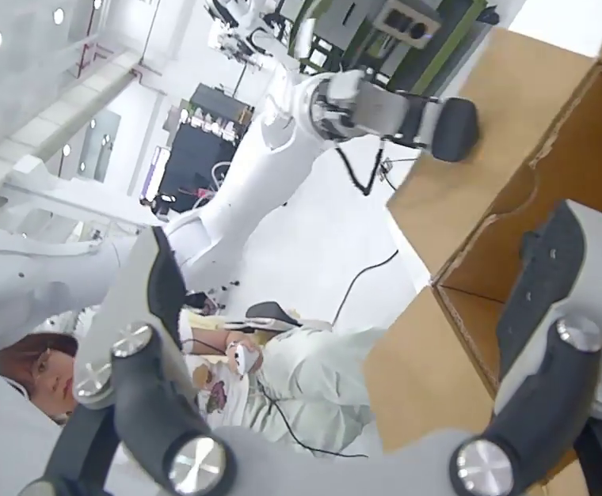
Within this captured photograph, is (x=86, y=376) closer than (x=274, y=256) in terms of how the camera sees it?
Yes

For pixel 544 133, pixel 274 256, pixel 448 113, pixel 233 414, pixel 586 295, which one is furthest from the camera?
pixel 274 256

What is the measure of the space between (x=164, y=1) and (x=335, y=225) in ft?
17.614

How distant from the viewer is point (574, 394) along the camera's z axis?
0.198ft

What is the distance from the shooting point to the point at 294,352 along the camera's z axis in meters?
0.932

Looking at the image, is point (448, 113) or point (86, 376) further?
point (448, 113)

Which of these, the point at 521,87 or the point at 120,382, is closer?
the point at 120,382

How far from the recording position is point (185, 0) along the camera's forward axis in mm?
5629

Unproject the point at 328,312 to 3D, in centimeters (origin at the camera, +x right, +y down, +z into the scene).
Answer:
(13.9, 37.3, 224.0)

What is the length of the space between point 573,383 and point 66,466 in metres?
0.092

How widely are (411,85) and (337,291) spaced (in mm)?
1206

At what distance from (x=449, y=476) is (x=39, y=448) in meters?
0.419

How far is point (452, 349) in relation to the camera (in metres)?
0.305

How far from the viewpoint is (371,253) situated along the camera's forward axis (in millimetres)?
2018

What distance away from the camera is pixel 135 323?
8.7 cm

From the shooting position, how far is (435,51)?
162.3cm

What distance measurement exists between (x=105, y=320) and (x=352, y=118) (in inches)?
10.91

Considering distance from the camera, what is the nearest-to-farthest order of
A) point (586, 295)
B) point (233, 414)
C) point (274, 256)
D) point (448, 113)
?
point (586, 295)
point (448, 113)
point (233, 414)
point (274, 256)

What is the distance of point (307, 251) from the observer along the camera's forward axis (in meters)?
2.829

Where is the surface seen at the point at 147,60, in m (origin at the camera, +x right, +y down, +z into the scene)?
(-2.530, -3.029, 6.134)

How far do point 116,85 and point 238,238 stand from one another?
22.014 feet

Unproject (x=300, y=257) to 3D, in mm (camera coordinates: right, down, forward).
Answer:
(-28, 69, 2926)

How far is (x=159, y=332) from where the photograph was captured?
8.7 centimetres
